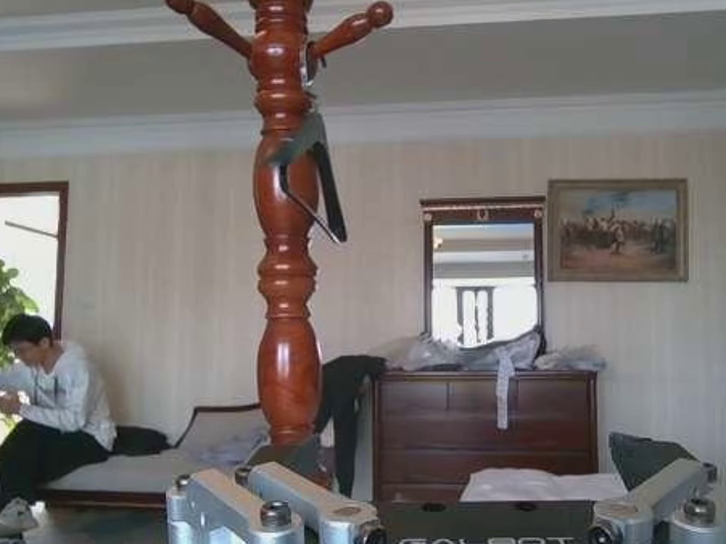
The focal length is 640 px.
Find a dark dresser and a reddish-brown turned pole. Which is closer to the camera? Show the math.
Dark dresser: at (435, 417), depth ~ 332.8 cm
Reddish-brown turned pole: at (280, 58), depth ~ 78.9 cm
Comparison: 78.9 < 332.8
Answer: reddish-brown turned pole
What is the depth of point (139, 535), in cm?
337.5
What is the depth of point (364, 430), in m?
3.504
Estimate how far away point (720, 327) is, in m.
3.672
